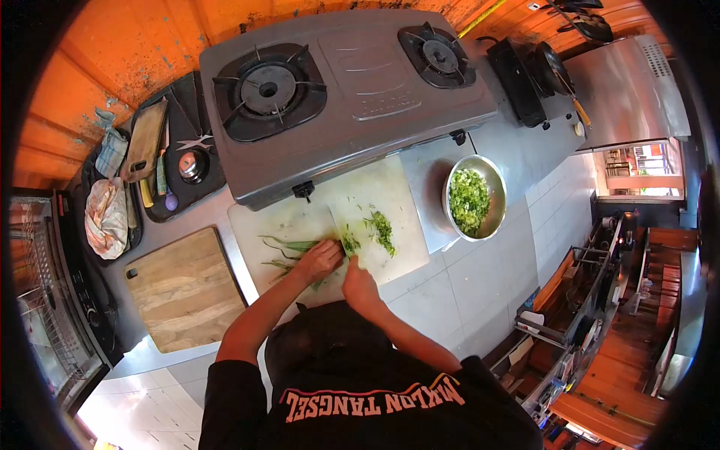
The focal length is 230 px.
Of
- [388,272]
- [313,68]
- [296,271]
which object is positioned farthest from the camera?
[388,272]

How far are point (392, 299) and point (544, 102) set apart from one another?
148.0 centimetres

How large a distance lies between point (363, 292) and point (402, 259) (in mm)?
198

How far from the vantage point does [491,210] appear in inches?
27.12

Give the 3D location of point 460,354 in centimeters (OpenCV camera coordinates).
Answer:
(91.9, 125.9, 183.6)

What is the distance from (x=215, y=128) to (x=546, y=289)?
326.4 cm

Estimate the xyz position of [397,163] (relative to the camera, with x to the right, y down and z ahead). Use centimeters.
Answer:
(8.9, -16.4, 61.1)

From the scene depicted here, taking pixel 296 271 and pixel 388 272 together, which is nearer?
pixel 296 271

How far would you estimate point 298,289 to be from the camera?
0.487 metres

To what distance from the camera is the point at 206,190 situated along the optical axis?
48.3 centimetres

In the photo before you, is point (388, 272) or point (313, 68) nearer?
point (313, 68)

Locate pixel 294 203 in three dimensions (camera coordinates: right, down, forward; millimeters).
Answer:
(-166, -48, 529)

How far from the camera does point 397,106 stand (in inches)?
17.49

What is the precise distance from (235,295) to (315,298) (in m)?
0.207

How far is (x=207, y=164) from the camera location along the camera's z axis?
46.7 cm

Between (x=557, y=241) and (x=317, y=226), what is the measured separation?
2.980 meters

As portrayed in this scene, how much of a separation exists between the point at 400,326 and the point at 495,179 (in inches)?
21.88

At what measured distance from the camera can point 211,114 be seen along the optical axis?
0.337 meters

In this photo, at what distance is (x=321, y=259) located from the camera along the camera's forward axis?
19.76 inches

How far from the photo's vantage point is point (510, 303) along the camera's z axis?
6.404 ft

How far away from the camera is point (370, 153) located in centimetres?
44.9

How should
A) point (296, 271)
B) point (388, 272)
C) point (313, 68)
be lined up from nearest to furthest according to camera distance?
1. point (313, 68)
2. point (296, 271)
3. point (388, 272)

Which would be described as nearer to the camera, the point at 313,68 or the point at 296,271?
the point at 313,68
